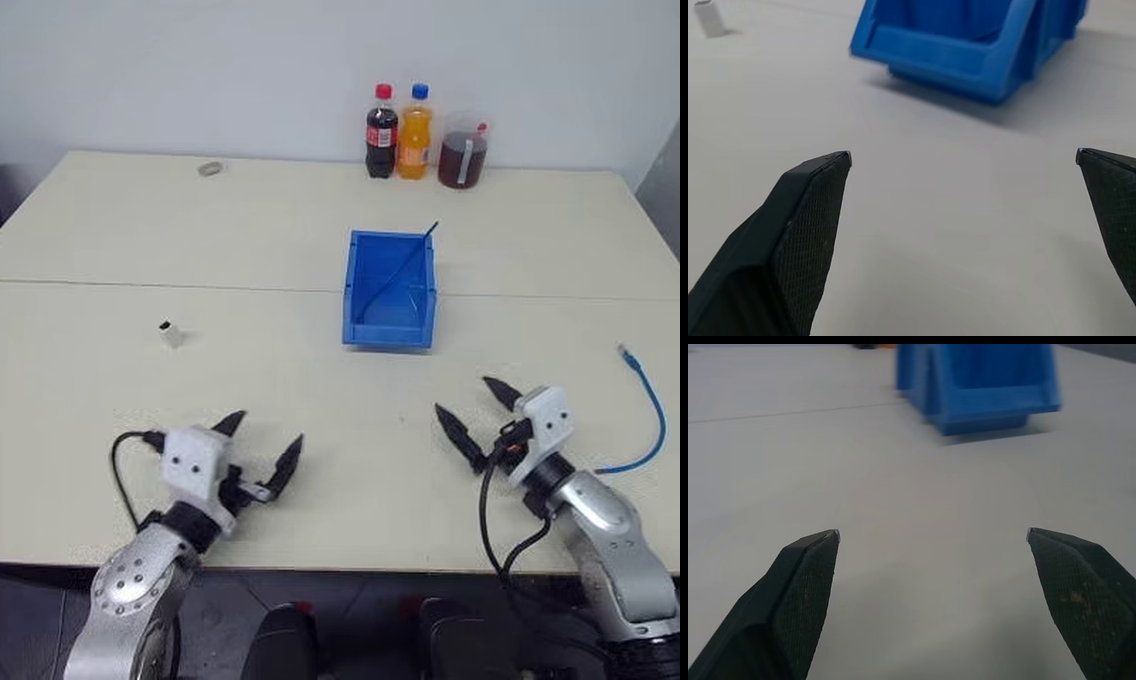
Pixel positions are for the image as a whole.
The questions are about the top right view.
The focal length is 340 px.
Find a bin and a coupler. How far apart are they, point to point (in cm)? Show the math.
Bin: pixel (978, 6), depth ≈ 33.5 cm
Coupler: pixel (710, 18), depth ≈ 35.4 cm
Gap across the image ≈ 28.1 cm
Depth gap = 35.4 − 33.5 = 1.9 cm
Distance = √(gap across the image² + depth gap²) = √(28.1² + 1.9²) = 28.2 cm
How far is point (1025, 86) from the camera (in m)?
0.243
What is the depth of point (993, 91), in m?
0.193
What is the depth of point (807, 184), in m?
0.073
